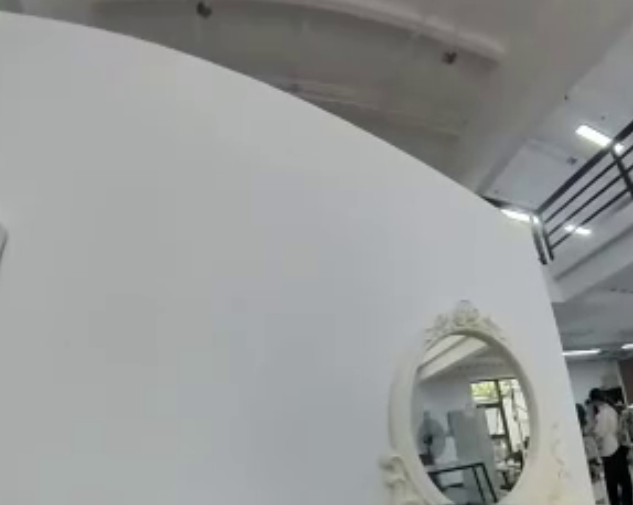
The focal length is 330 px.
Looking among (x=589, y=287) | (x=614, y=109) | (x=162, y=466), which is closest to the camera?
(x=162, y=466)

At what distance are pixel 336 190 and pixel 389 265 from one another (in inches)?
13.13

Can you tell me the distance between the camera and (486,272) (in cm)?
113.5

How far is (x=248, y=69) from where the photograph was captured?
474.7cm

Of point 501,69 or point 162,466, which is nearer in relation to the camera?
point 162,466

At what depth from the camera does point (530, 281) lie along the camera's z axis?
45.23 inches

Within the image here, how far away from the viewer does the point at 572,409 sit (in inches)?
33.45

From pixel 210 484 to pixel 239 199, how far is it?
82.5 centimetres

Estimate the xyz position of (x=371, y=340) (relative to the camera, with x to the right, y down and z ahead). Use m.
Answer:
(0.152, 0.255, 0.956)

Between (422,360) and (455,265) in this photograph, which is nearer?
(422,360)

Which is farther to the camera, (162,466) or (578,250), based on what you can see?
(578,250)

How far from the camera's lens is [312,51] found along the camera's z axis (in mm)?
4482

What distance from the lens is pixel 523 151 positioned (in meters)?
4.89

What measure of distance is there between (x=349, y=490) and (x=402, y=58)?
16.243 feet

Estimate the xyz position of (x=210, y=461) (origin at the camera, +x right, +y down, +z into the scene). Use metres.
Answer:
(-0.302, 0.491, 0.770)

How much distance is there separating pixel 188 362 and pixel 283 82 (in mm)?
4787

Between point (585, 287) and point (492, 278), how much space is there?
9.006 ft

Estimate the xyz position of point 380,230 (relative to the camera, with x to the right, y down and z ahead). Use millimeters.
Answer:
(212, -79, 1162)

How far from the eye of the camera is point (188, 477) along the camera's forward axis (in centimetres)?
74.9

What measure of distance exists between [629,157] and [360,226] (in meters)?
3.40

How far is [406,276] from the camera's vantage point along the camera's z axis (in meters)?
1.08

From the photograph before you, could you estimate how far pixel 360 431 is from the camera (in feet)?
2.70

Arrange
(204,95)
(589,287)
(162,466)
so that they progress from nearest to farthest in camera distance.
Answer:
(162,466), (204,95), (589,287)
